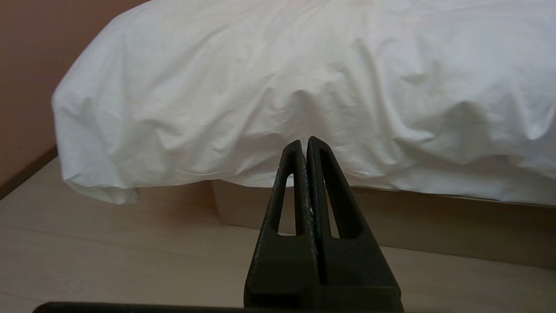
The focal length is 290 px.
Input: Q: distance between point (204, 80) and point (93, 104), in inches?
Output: 8.9 inches
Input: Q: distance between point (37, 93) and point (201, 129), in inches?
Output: 43.1 inches
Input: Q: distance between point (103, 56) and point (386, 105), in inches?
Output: 21.4 inches
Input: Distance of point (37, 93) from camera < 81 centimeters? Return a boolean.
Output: False
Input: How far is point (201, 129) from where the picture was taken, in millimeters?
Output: 541 millimeters
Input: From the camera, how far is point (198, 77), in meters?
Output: 0.539 meters
